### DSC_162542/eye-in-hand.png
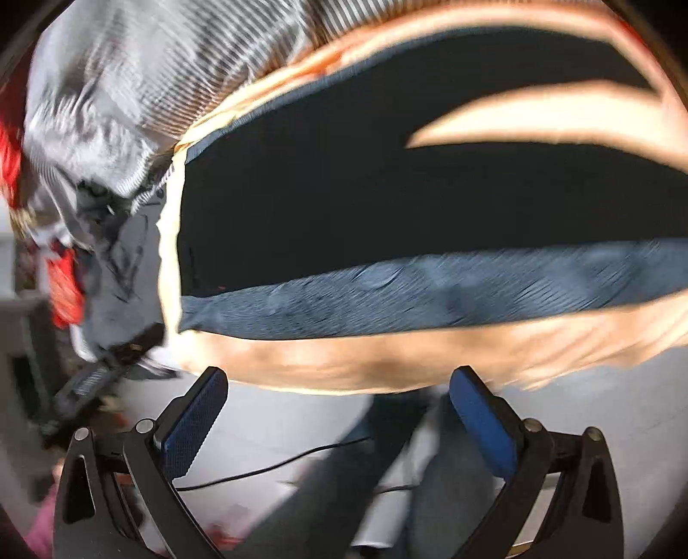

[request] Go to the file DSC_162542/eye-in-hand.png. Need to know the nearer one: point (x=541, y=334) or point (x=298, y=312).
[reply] point (x=541, y=334)
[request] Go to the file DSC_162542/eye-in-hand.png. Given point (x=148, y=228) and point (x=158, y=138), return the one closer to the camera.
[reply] point (x=158, y=138)
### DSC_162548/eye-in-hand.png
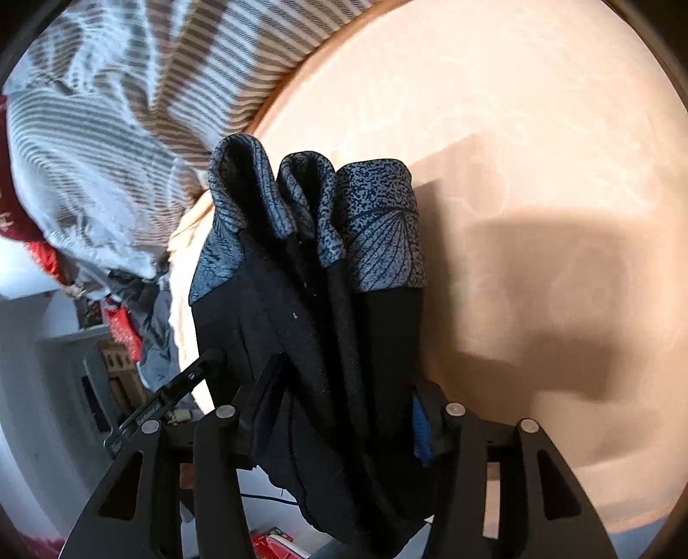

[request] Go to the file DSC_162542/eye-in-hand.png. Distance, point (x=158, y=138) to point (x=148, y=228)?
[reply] approximately 208 millimeters
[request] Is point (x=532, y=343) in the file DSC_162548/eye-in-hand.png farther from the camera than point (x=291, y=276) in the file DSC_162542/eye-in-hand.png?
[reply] no
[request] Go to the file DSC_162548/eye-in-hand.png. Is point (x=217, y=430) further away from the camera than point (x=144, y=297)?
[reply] no
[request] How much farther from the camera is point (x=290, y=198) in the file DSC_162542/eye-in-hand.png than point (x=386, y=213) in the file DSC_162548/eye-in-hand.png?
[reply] 210 millimeters
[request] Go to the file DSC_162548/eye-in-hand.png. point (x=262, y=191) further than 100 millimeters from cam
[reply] no
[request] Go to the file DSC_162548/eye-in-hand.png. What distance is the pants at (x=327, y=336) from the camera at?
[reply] approximately 81 millimeters
